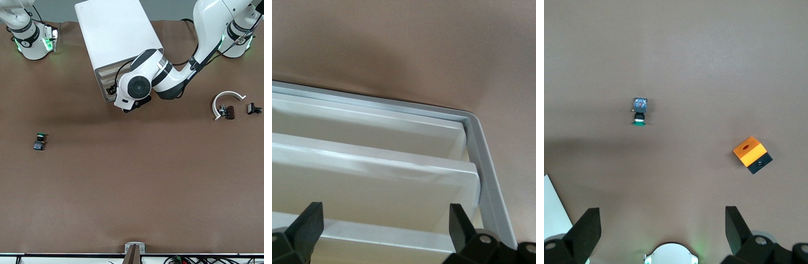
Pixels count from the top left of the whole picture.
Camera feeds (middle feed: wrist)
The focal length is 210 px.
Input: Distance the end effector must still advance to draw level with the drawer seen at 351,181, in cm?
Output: That'd be 4.3 cm.
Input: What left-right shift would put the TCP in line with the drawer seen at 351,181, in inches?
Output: About 1.4 in to the left.
